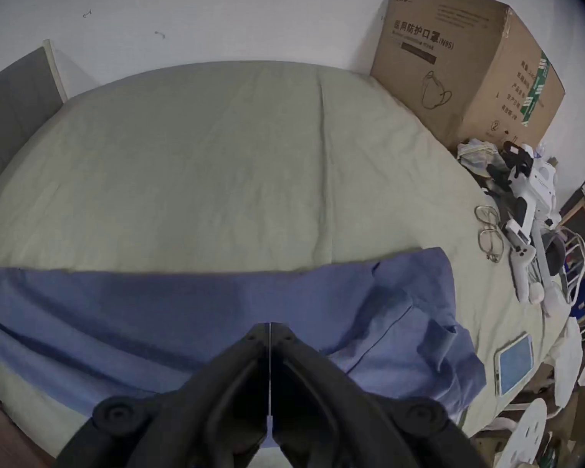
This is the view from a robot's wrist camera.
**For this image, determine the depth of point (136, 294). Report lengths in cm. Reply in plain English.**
Point (136, 294) lies at roughly 17.7 cm from the camera.

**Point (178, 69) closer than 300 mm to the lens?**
no

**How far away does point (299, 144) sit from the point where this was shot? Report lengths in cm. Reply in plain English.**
Point (299, 144) sits 35.8 cm from the camera.

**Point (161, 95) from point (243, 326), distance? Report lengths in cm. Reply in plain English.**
The distance separating point (161, 95) and point (243, 326) is roughly 62.2 cm.

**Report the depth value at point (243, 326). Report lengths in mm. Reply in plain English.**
Point (243, 326) is at a depth of 177 mm.

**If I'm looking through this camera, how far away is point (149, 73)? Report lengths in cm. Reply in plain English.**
Relative to the camera, point (149, 73) sits at a depth of 59.9 cm.

